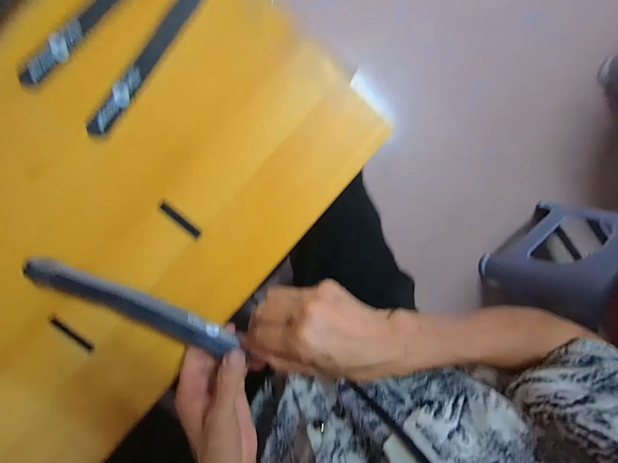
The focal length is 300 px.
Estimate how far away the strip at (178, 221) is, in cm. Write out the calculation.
Edge pixels: (160, 204), (200, 236)
Physical size ≈ 4.9 cm
Size in pixels = √((200 - 160)² + (236 - 204)²) = 51 px
Depth = focal length · physical size / size in pixels = 300 · 4.9 / 51 = 28.8 cm
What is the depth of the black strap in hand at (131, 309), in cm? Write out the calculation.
Edge pixels: (25, 262), (238, 347)
Physical size ≈ 19.8 cm
Size in pixels = √((238 - 25)² + (347 - 262)²) = 229 px
Depth = focal length · physical size / size in pixels = 300 · 19.8 / 229 = 25.9 cm
